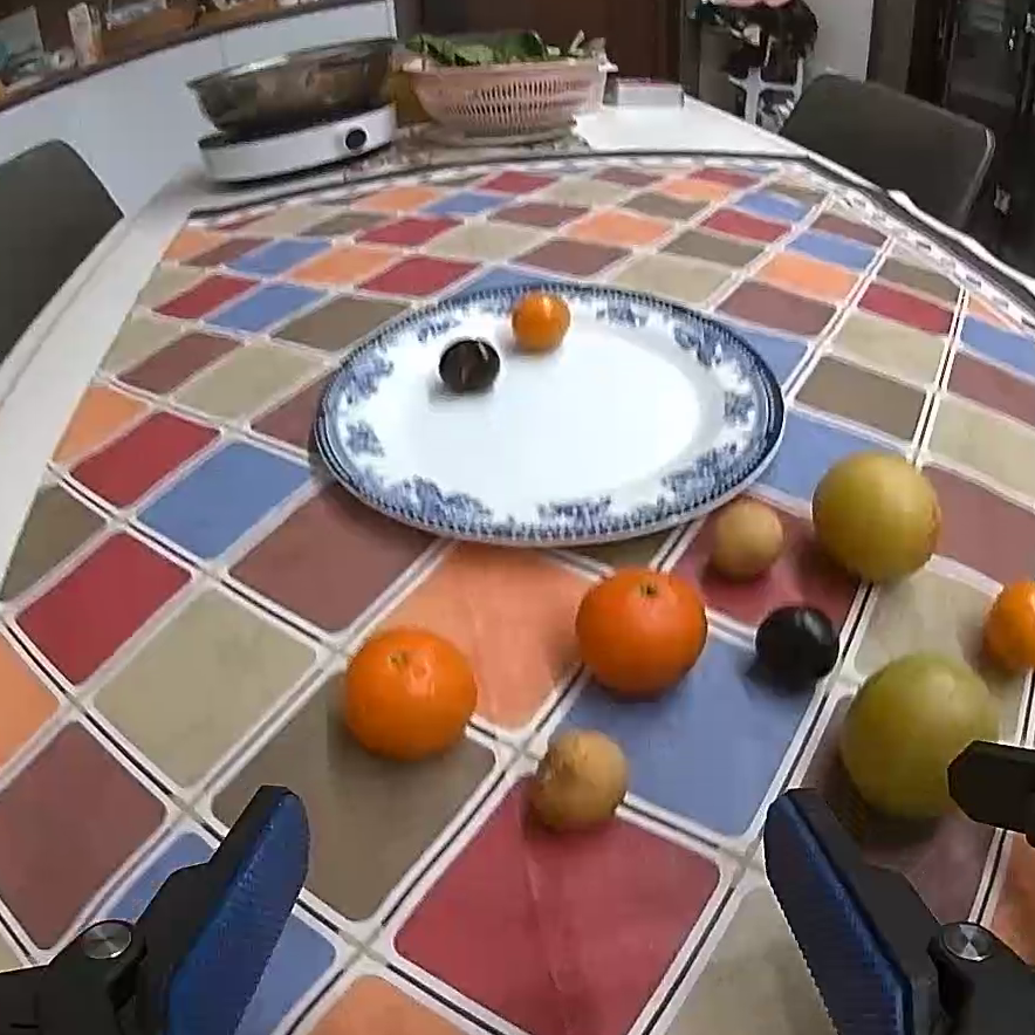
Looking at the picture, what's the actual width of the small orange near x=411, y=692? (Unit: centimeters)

3.7

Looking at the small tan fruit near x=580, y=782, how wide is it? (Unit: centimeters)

2.4

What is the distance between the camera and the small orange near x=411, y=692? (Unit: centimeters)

19.6

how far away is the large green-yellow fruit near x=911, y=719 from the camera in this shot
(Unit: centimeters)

17.4

